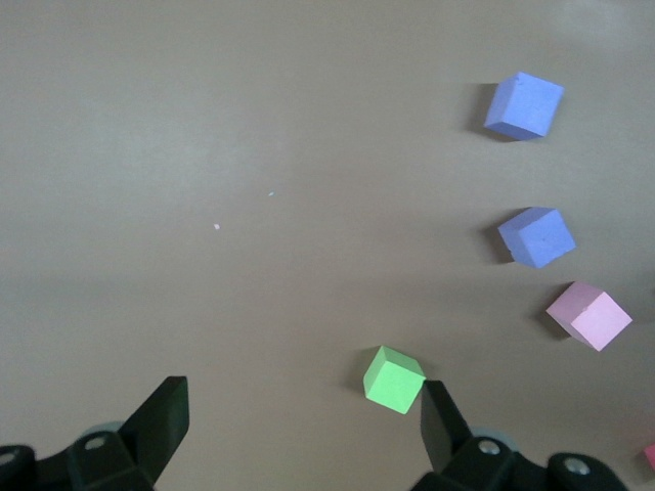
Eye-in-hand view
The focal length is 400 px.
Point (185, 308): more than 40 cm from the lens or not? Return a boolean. true
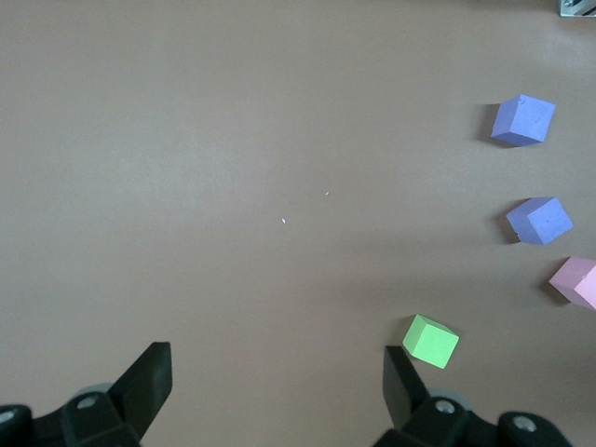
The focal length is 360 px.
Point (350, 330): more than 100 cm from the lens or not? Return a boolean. false
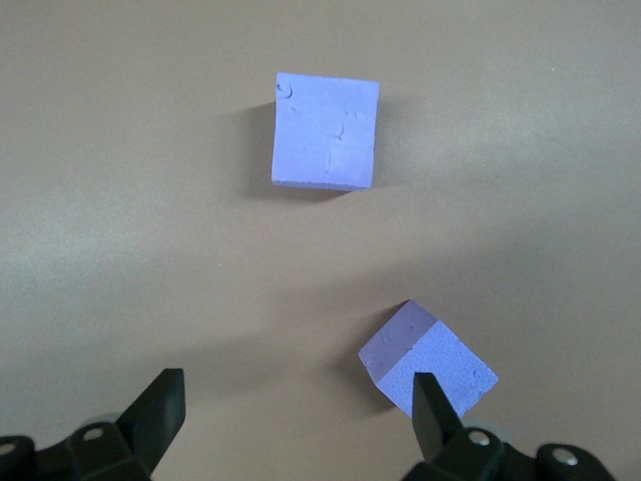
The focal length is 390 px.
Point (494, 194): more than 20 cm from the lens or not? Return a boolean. true
